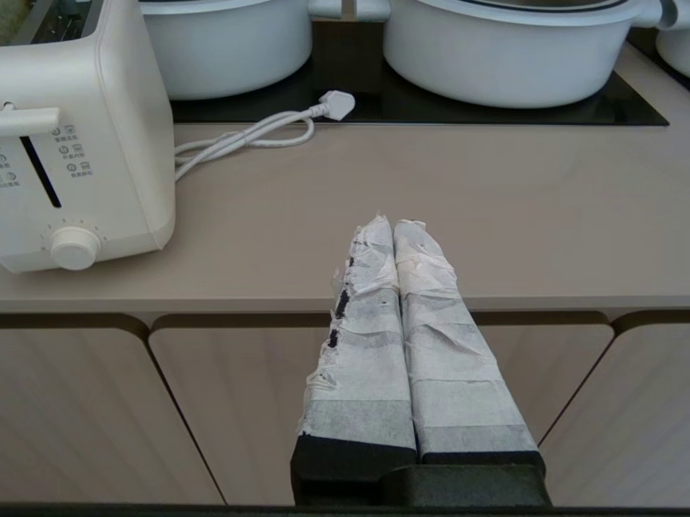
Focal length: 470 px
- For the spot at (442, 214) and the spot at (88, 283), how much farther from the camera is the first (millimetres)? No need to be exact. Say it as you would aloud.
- sixty-two millimetres
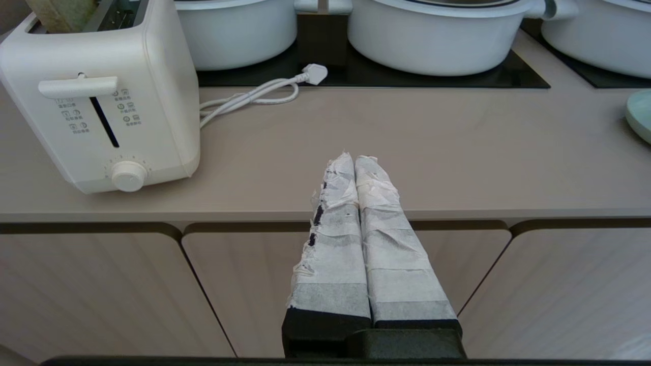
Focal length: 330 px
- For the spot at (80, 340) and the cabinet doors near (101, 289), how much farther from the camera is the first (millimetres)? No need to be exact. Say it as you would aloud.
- one hundred twenty-six millimetres
